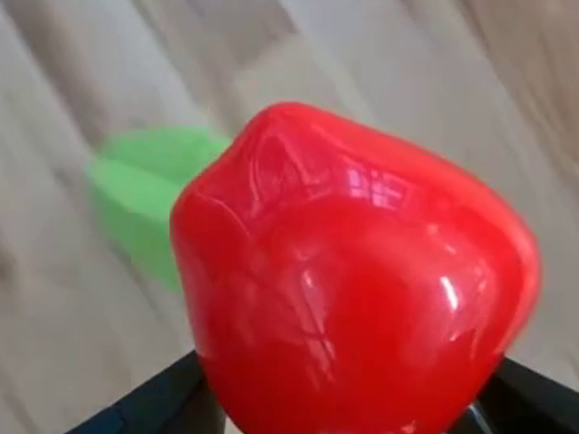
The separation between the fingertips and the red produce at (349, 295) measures 0.04 metres.
